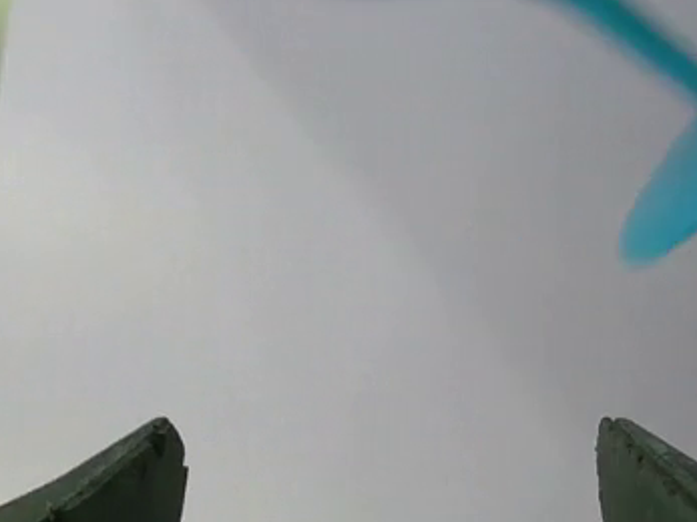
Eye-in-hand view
depth of the spot at 671,131
0.682 metres.
distance from camera to the spot at 310,276?
0.686 metres.
I need to know: is the spot at 97,480 nearer the camera than the spot at 268,498 is?
Yes.
How far from the camera would you say the spot at 113,394 is?
0.675 metres.
Camera-to-spot at 342,15 range?
0.750 metres.
Need depth of the spot at 270,426 from the camera.
0.654 metres.
How far is the spot at 342,15 from the spot at 97,480?
0.690 metres.
